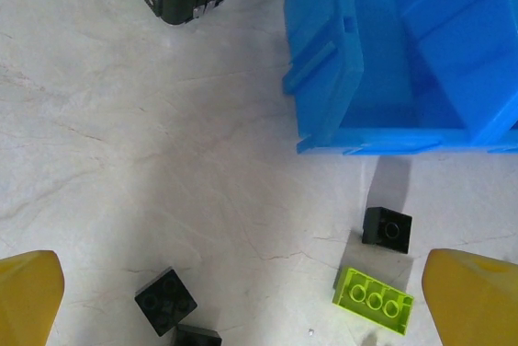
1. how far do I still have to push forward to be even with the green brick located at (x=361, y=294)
Approx. 13.3 cm
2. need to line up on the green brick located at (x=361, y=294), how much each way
Right by 9.8 cm, then down by 16.9 cm
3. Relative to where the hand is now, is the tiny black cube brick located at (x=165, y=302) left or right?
Left
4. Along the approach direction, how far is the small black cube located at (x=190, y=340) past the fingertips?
Approx. 8.8 cm
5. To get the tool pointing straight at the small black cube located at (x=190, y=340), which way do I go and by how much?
Left by 3.3 cm, then down by 15.8 cm
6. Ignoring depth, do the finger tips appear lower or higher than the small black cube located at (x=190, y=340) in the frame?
Higher
